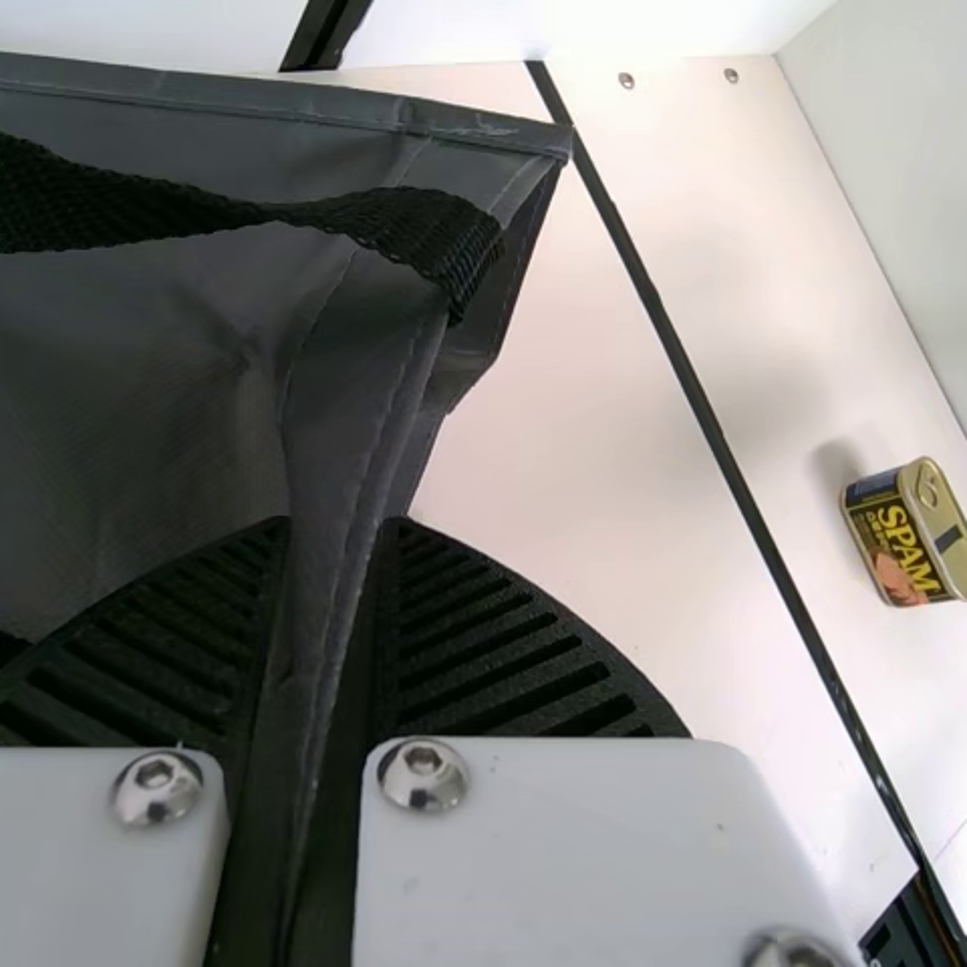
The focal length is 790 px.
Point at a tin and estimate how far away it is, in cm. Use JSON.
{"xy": [915, 534], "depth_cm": 53.3}
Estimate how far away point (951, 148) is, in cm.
62.6
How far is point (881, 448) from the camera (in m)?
0.618
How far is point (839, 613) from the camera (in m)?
0.541
